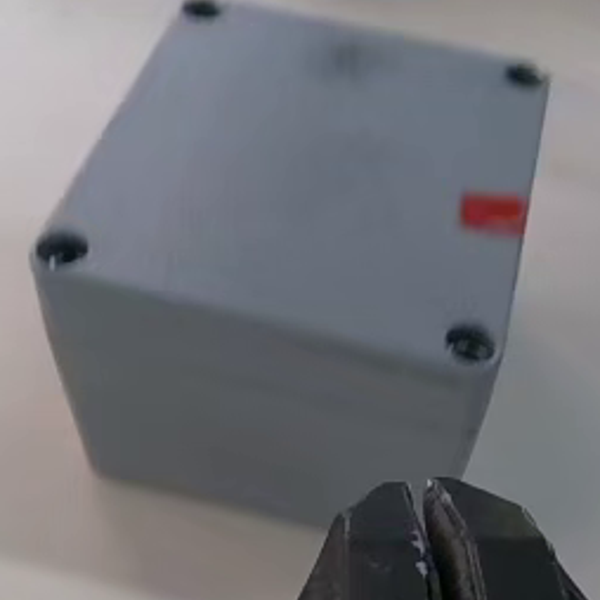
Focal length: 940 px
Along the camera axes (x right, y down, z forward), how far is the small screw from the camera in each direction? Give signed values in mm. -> (-40, -29, 141)
